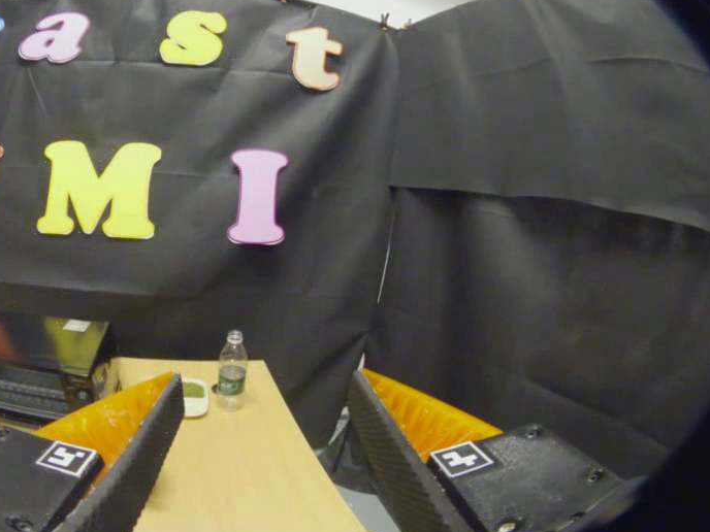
Q1. Is point (413, 324) less than 2 m out from the lens?
A1. Yes

Q2. Which would the camera see as farther away: point (276, 487) or point (63, 439)? Reply in plain English.
A2. Point (276, 487) is deeper.

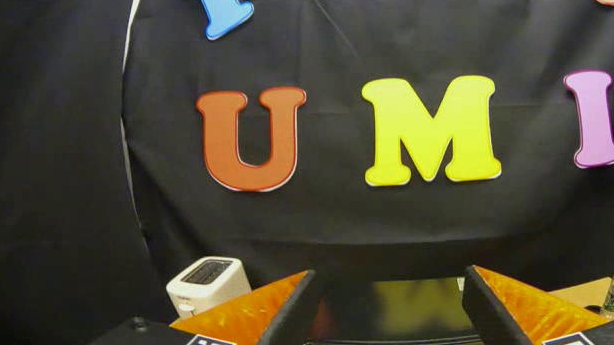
Q3. Is point (339, 188) less than 1.3 m out from the lens?
A3. Yes

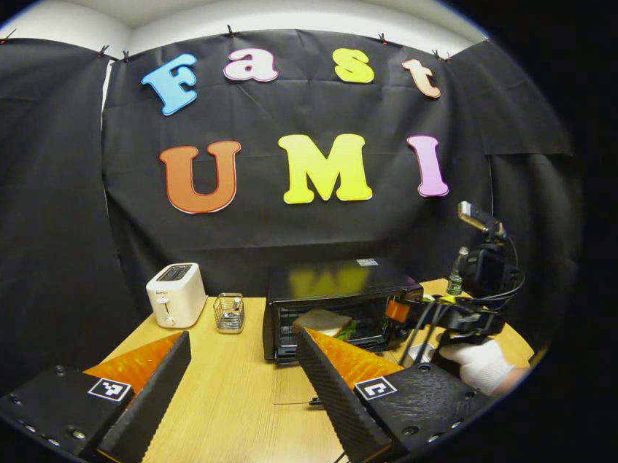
Q4. Is point (368, 199) less than 1.8 m out from the lens?
A4. Yes

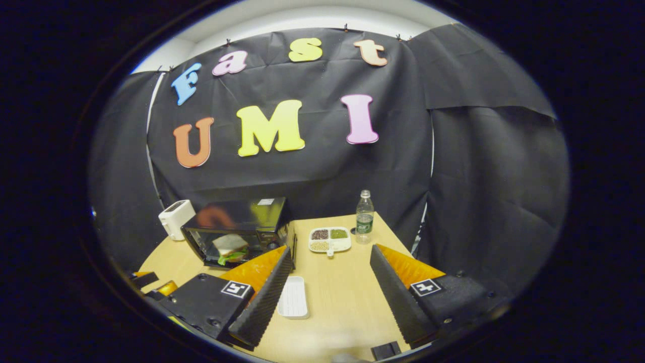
Q5. Is point (263, 118) less than 1 m out from the lens?
A5. Yes

